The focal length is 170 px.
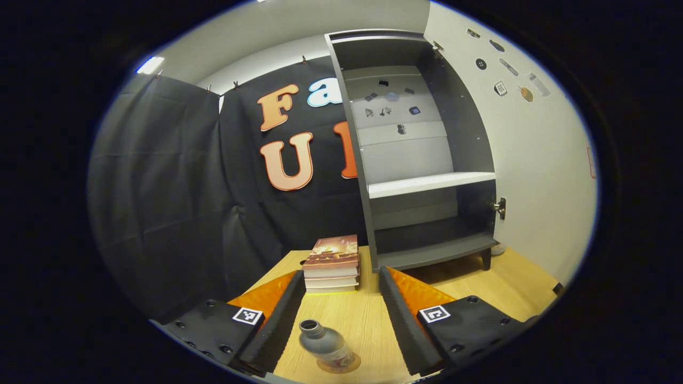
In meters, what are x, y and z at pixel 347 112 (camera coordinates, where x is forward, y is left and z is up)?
(0.330, -0.015, 0.201)

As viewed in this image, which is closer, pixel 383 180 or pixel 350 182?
pixel 383 180

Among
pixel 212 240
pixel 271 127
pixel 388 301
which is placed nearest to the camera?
pixel 388 301

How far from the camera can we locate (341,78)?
320 mm

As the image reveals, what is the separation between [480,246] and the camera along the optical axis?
312 millimetres

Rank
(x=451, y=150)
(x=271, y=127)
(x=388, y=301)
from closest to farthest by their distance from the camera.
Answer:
(x=388, y=301) → (x=451, y=150) → (x=271, y=127)

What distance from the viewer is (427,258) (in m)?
0.347

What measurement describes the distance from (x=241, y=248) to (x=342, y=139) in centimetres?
83.8

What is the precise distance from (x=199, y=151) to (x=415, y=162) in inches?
41.75

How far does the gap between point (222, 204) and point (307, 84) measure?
891 mm

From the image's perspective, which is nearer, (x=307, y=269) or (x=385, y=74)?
(x=307, y=269)

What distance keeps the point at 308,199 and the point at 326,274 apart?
0.454 metres

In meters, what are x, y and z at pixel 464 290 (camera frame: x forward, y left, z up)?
(0.305, -0.342, -0.300)

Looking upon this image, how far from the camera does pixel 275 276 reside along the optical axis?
572 millimetres

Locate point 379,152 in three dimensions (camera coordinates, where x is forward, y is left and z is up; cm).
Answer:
(60.8, -14.4, 17.8)

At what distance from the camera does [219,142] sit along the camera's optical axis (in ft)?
2.616

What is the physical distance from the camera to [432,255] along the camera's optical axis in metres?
0.356

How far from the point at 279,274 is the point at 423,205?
0.640 m

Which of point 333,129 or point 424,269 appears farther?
point 333,129

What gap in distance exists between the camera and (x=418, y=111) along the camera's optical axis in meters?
0.555

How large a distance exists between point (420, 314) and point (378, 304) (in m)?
0.410

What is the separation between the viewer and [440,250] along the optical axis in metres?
0.368

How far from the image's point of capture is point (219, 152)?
2.608ft
